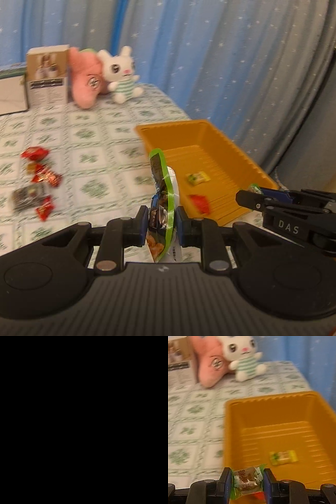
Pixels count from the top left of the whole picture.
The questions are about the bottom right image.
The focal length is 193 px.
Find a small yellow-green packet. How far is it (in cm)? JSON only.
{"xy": [283, 457], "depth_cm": 34.7}
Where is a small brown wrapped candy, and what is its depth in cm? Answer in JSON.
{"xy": [247, 479], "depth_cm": 13.8}
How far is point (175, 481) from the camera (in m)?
0.338
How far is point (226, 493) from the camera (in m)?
0.096
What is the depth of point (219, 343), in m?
0.635
